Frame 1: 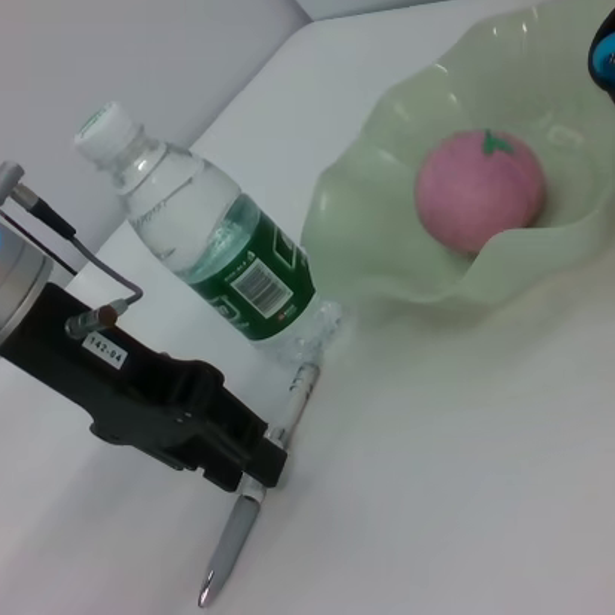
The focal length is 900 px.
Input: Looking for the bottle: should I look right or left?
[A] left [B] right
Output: A
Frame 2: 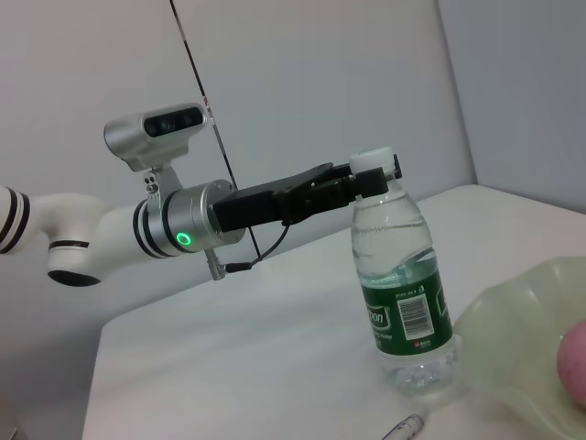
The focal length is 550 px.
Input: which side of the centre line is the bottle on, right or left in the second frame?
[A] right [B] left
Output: A
